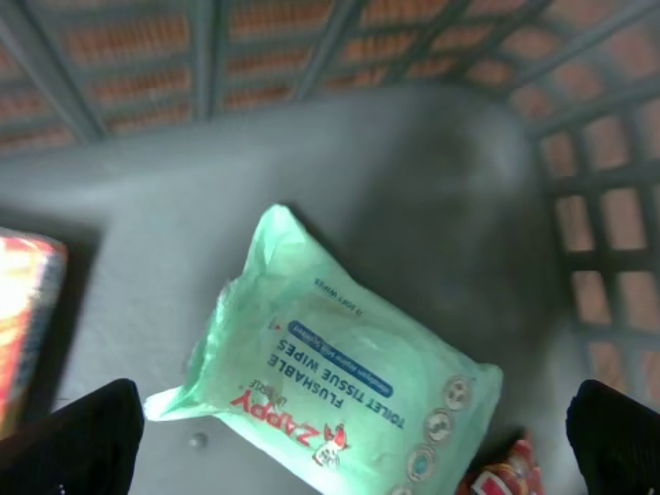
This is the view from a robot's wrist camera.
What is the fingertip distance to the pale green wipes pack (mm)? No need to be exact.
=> 64 millimetres.
